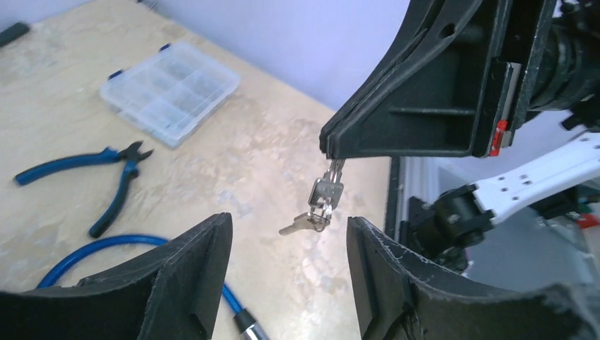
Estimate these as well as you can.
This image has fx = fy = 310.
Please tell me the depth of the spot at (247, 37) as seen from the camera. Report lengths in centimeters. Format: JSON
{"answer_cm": 70.4}
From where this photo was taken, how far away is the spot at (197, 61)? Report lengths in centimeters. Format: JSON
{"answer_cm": 56.1}
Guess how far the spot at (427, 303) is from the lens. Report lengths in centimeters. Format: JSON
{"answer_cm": 5.6}
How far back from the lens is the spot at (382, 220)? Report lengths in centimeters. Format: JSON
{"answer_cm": 57.9}
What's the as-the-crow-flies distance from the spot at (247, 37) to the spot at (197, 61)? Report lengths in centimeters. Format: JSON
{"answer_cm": 19.1}
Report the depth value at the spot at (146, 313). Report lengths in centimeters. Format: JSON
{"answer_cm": 6.8}
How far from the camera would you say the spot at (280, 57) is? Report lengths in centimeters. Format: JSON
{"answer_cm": 71.8}
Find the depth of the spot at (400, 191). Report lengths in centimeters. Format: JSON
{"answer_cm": 64.6}
